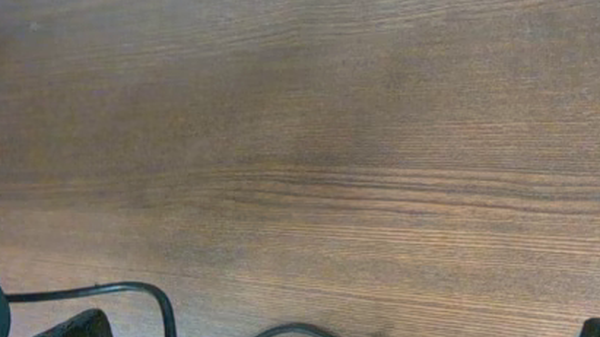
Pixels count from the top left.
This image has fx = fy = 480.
nearer the camera? the point at (x=336, y=25) or the point at (x=577, y=190)
Format: JSON -> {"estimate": "point at (x=577, y=190)"}
Check which of the point at (x=264, y=75) and the point at (x=253, y=307) is farther from the camera. Format: JSON -> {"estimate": "point at (x=264, y=75)"}
Please tell me the depth of the point at (x=136, y=285) as seen from the camera. In metres, please. Format: JSON -> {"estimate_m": 0.459}
what is distance of the point at (x=358, y=175) to the camera
In metres, please. Format: JSON -> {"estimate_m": 0.398}
Give me the depth of the point at (x=92, y=22). In metres, please. Format: JSON -> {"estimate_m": 0.649}
Quick check: how far is the point at (x=136, y=285) from the point at (x=336, y=25) in metres? Format: JSON -> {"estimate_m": 0.312}
Next, the distance between the point at (x=92, y=22) and the point at (x=253, y=307). In metres, please. Format: JSON -> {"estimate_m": 0.458}
